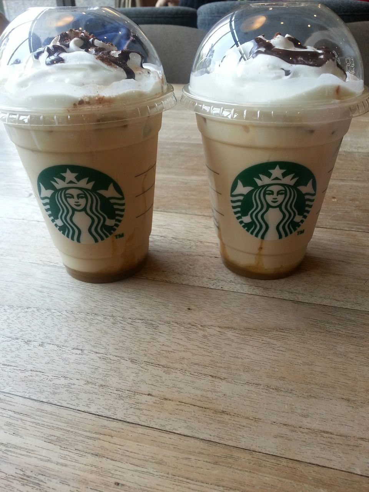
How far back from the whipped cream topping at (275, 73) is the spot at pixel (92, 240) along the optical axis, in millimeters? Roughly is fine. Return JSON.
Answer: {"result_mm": 50}
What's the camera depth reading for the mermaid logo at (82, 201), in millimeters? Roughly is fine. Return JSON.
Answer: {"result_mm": 350}
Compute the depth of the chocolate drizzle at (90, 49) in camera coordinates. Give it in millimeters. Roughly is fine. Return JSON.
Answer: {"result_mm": 335}
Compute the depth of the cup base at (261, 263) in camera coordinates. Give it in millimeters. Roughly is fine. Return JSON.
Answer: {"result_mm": 383}
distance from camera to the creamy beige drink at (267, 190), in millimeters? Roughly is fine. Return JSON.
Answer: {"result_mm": 347}
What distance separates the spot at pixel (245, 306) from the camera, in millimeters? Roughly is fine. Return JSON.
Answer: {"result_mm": 365}
